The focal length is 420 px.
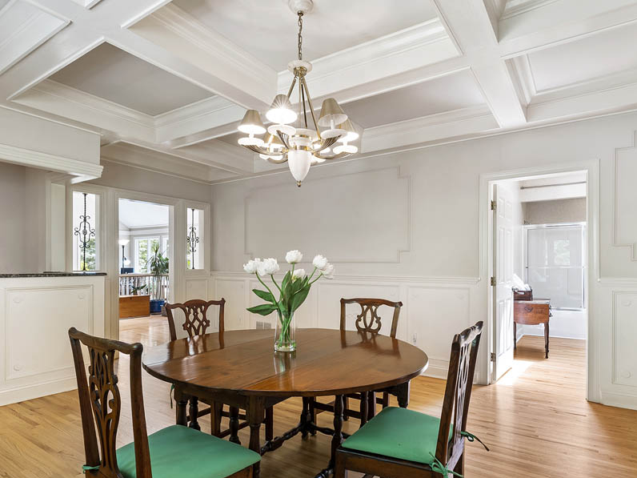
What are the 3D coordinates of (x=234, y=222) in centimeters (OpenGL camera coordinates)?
(-127, 22, -622)

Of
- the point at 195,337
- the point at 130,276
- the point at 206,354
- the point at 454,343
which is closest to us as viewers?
the point at 454,343

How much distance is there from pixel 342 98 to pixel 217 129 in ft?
4.55

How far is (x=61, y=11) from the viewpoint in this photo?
2.27m

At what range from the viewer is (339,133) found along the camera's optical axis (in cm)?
244

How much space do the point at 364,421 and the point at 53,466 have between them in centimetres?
183

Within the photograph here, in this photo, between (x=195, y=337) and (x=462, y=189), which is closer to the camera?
(x=195, y=337)

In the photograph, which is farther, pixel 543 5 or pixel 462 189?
pixel 462 189

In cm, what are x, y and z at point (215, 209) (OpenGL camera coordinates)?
(-160, 44, -648)

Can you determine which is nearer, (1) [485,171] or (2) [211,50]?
(2) [211,50]

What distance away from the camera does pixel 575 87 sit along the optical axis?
3.49 metres

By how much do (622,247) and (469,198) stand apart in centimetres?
134

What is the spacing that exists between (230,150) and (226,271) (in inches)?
73.1

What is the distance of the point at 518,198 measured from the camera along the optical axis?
6495 millimetres

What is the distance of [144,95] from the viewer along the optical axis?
3783 mm

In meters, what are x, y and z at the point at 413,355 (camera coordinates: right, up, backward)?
(0.49, -0.60, -2.10)

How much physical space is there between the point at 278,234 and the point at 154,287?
6.10 metres

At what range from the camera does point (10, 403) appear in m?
3.33

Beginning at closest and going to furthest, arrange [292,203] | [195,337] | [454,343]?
1. [454,343]
2. [195,337]
3. [292,203]

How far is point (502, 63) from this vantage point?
2.77 m

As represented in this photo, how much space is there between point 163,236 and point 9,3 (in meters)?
10.9

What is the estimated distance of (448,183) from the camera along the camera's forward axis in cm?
439

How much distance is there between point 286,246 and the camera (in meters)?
5.59
